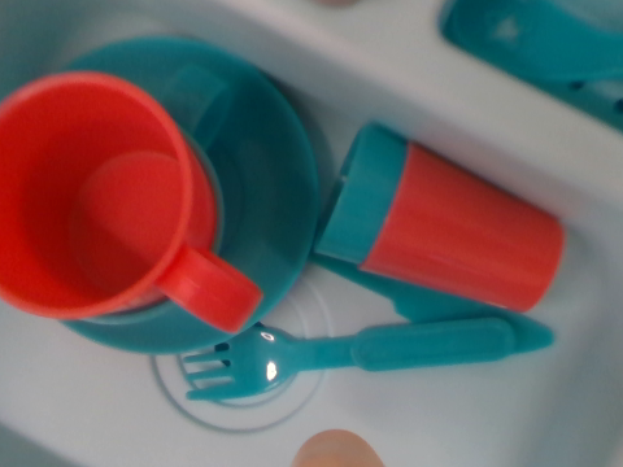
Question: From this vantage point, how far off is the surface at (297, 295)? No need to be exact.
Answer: It's 26 cm away.

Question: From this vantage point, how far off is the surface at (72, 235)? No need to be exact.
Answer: It's 23 cm away.

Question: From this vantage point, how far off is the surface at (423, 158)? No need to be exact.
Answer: It's 23 cm away.

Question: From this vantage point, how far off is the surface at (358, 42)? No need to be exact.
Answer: It's 20 cm away.

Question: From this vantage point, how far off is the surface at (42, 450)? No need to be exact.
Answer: It's 26 cm away.

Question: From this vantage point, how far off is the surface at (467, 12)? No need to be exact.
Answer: It's 24 cm away.

